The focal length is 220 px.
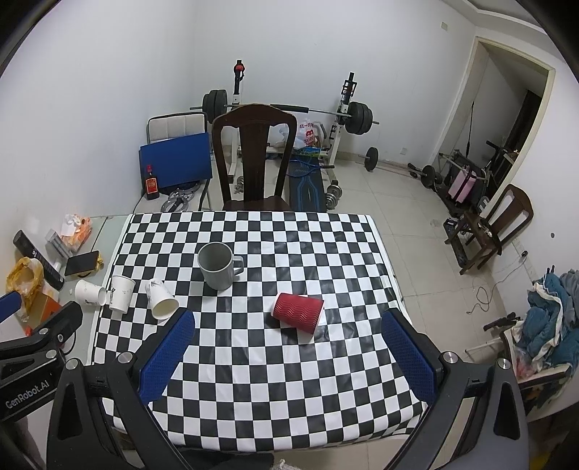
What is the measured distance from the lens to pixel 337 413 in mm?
393

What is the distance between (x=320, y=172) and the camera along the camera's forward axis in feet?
6.467

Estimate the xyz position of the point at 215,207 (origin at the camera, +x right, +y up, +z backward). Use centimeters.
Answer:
(-50.6, 26.7, -150.5)

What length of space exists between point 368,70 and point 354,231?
6.759 ft

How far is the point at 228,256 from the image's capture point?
53.4 centimetres

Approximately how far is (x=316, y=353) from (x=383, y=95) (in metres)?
2.553

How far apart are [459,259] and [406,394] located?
6.307ft

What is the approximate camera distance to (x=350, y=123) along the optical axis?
5.956 ft

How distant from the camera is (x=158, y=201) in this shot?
1.164m

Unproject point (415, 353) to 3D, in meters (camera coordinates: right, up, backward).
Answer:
(0.056, -0.048, -0.078)

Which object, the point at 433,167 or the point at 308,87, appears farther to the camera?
the point at 433,167

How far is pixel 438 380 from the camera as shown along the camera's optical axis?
6.0 cm

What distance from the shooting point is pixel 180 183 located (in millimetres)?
1242

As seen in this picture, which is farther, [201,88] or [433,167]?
[433,167]

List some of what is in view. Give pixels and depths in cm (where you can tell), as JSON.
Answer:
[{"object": "table", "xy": [253, 362], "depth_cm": 45.8}, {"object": "dark wooden chair", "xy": [253, 156], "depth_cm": 109.0}, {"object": "grey mug", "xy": [217, 266]}, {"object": "red ribbed paper cup", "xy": [298, 312], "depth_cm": 47.6}]

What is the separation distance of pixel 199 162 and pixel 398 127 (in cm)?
231.8

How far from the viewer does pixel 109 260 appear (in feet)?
1.831

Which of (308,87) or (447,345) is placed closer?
(447,345)
